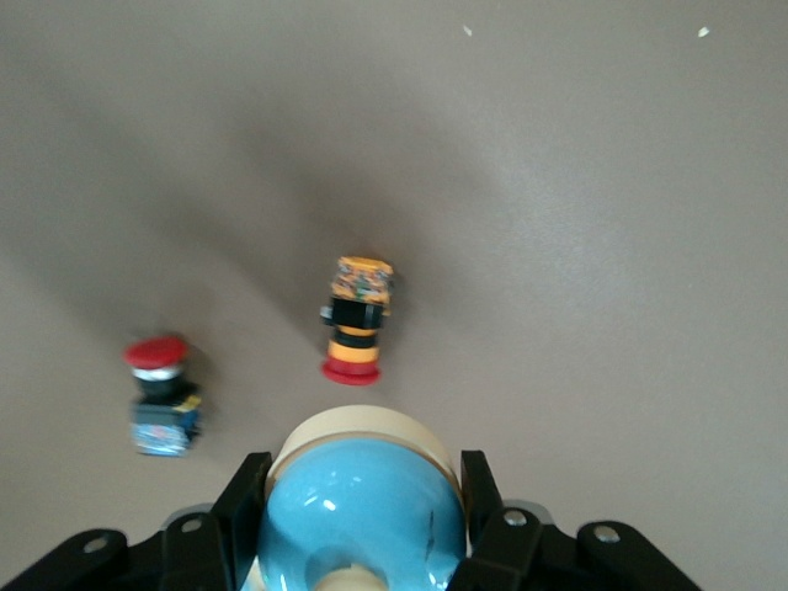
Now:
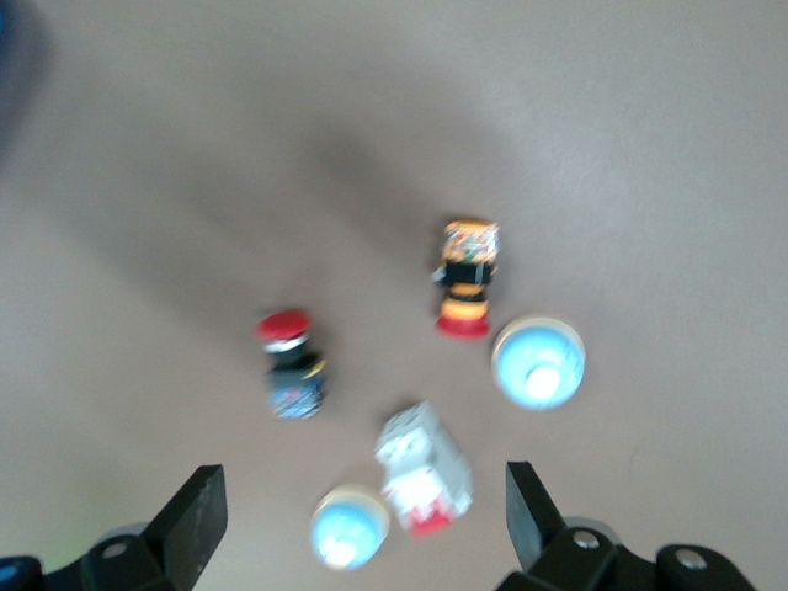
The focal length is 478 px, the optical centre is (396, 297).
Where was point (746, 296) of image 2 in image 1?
[642, 367]
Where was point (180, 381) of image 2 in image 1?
[35, 401]
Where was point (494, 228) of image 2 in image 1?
[389, 269]
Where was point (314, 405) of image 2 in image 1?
[183, 444]
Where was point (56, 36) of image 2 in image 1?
out of view
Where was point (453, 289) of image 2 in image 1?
[343, 329]
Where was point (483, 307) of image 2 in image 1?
[374, 350]
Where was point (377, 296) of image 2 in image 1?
[264, 328]
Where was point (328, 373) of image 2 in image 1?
[202, 410]
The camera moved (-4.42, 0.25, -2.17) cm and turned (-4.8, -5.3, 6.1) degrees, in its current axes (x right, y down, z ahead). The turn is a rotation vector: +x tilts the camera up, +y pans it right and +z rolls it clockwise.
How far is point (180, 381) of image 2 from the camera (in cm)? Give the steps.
Same point in image 1: (35, 401)
Lens distortion: small
Corrected for the turn = (35, 401) rotated by (4.8, 5.3, -6.1) degrees = (115, 387)
Disparity in x = 115 - 180 = -65 px
Pixels from centre = 115 - 396 = -281 px
Depth = (focal length * move right - pixels from centre * move ahead) / disparity = (478 * (-4.42) - (-281) * (-2.17)) / (-65) = (-2112.76 - 609.77) / (-65) = -2722.53 / (-65) = 41.9 cm
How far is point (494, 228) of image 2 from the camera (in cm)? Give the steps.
Same point in image 1: (389, 269)
Lens distortion: small
Corrected for the turn = (389, 269) rotated by (4.8, 5.3, -6.1) degrees = (428, 227)
Disparity in x = 428 - 494 = -66 px
Pixels from centre = 428 - 396 = 32 px
Depth = (focal length * move right - pixels from centre * move ahead) / disparity = (478 * (-4.42) - 32 * (-2.17)) / (-66) = (-2112.76 - (-69.44)) / (-66) = -2043.32 / (-66) = 31.0 cm
